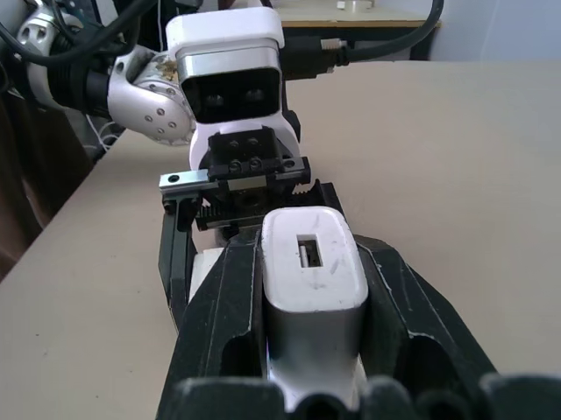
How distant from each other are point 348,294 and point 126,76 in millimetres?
236

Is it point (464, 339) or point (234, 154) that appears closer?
point (464, 339)

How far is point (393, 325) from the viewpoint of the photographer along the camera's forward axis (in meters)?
0.062

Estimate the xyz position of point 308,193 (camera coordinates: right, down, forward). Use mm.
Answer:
(17, -8, 176)

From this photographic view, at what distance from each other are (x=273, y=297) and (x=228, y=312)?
0.041ft

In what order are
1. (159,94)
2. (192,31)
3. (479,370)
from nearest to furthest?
1. (479,370)
2. (192,31)
3. (159,94)

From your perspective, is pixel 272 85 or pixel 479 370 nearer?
pixel 479 370

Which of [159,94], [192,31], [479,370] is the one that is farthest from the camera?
[159,94]

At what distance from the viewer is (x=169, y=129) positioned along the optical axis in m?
0.247

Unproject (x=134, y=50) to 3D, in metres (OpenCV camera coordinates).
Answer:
(-0.101, -0.114, 0.245)

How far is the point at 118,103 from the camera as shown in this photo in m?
0.242

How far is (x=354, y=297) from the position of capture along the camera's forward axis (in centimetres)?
6.9

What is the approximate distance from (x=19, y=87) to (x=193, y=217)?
189 mm

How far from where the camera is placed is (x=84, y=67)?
23.9cm

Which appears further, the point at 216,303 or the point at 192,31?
the point at 192,31

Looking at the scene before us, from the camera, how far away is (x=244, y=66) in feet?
0.433

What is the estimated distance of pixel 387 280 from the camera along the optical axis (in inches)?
2.71

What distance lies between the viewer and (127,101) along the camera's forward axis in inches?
9.46

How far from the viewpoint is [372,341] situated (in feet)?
0.231

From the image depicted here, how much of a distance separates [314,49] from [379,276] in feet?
0.384

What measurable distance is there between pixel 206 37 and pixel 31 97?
195mm

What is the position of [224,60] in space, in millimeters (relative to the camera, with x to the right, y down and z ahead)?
(-20, -57, 132)
